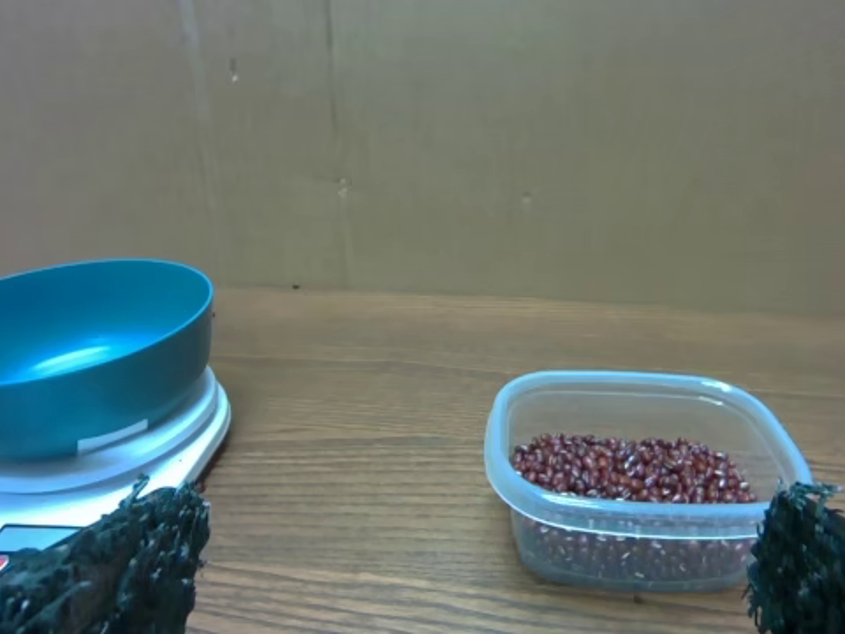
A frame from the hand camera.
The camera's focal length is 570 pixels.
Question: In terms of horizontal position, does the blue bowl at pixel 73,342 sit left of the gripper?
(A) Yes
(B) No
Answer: A

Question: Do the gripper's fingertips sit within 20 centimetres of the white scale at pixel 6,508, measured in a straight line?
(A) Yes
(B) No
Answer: B

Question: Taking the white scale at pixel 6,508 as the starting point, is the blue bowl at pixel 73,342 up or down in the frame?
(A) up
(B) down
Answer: A

